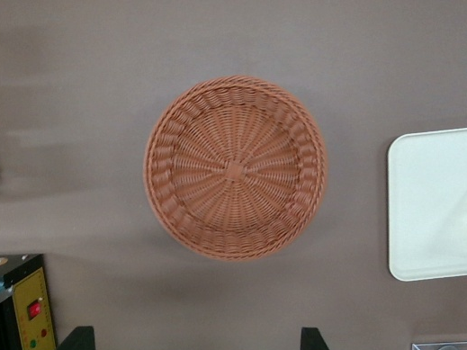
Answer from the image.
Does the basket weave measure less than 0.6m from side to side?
Yes

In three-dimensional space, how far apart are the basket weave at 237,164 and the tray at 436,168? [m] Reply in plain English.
Taking depth into account, the basket weave at 237,164 and the tray at 436,168 are 0.349m apart.

